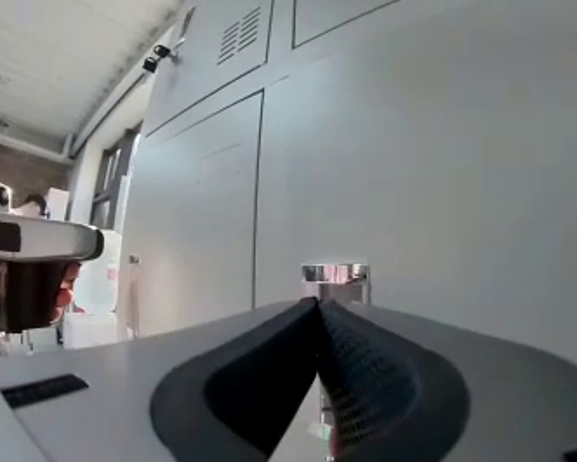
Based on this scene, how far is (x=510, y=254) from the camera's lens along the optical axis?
0.095m

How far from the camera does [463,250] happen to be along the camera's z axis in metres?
0.109

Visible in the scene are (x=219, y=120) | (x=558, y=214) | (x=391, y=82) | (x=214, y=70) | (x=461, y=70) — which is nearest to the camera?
(x=558, y=214)

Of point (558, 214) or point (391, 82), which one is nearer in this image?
point (558, 214)

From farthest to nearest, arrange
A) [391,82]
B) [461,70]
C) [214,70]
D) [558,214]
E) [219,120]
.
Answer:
[214,70] → [219,120] → [391,82] → [461,70] → [558,214]

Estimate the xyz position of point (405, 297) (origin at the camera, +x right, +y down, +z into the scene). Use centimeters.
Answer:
(5.7, 3.5, 12.5)

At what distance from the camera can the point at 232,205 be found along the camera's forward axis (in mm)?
213

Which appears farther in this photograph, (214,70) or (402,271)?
(214,70)

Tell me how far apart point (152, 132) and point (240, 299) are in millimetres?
303

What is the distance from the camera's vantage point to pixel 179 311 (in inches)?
9.77

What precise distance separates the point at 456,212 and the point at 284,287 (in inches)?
4.39

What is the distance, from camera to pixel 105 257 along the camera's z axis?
138.4 centimetres

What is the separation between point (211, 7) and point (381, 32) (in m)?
0.342

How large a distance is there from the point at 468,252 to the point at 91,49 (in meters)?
2.991

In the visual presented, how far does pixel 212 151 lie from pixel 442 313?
0.225 meters

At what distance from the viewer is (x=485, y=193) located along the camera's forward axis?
0.336 ft

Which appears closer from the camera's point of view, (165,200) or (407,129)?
(407,129)

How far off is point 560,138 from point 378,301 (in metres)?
0.121

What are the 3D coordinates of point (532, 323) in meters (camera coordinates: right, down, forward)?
(0.103, 0.047, 0.087)

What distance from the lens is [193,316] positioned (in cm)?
23.3

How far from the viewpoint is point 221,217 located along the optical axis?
221 millimetres

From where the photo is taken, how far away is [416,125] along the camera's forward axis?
124 mm

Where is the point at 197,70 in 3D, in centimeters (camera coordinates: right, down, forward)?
(-12.6, -20.5, 29.7)
